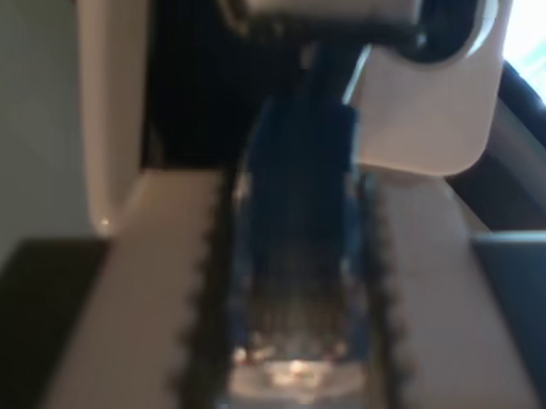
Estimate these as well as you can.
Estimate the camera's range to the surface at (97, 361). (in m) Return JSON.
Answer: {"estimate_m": 0.085}
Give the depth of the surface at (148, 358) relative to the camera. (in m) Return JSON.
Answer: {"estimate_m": 0.086}
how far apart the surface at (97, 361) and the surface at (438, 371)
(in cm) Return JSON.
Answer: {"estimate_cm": 2.9}
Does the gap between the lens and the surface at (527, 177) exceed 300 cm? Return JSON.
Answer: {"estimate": false}
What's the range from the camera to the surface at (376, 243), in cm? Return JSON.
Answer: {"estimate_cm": 10.8}
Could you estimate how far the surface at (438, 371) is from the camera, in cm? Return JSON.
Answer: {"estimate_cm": 8.4}
